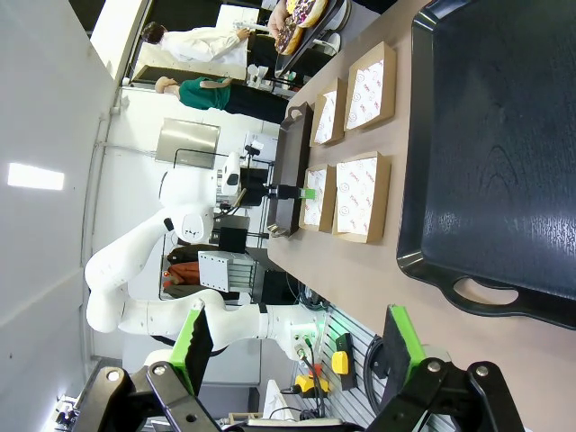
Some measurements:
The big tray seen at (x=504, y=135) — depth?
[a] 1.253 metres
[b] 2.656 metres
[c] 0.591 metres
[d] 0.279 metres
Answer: d
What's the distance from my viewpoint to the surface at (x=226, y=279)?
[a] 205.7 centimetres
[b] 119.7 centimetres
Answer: a
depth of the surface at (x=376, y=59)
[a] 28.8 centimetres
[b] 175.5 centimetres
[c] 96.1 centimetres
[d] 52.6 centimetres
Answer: d
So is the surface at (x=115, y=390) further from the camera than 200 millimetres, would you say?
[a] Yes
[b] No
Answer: b
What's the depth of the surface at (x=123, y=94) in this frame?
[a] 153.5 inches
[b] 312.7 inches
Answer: a
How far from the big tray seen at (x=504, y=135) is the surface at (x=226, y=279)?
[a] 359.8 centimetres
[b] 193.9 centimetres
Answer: b
